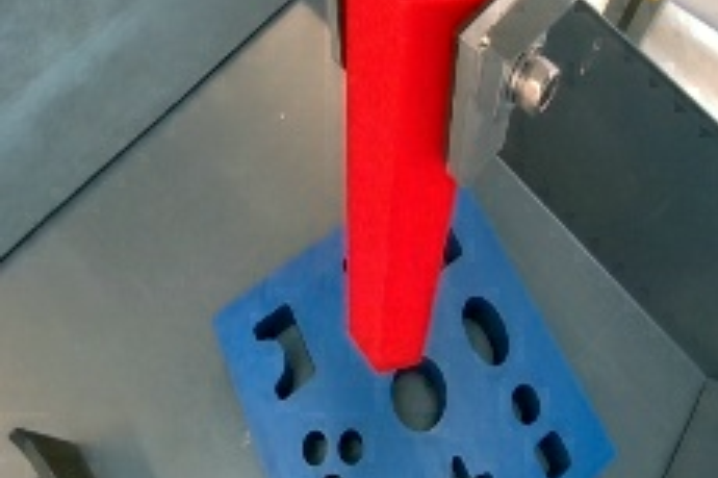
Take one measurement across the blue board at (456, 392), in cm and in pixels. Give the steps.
Real size ≈ 23.5 cm
Edge pixels: (264, 463), (560, 355)
Size in the image = sqrt((560 - 264)^2 + (463 - 355)^2) = 315 px
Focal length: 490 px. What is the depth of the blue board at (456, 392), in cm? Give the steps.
Depth = focal length * real size / size in the image = 490 * 23.5 / 315 = 36.6 cm
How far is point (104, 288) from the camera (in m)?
0.438
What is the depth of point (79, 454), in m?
0.387
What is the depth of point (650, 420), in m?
0.422
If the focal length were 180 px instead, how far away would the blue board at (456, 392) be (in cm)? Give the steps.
Depth = focal length * real size / size in the image = 180 * 23.5 / 315 = 13.4 cm
